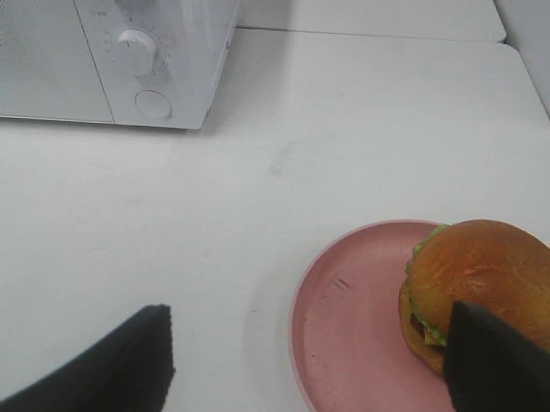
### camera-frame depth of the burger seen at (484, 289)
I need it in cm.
approx. 29.1cm

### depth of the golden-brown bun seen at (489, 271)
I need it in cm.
approx. 29.5cm

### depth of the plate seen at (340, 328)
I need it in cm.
approx. 38.9cm

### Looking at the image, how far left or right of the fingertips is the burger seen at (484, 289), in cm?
10.7cm to the right

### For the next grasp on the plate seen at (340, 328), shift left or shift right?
right

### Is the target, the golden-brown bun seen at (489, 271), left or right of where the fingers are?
right

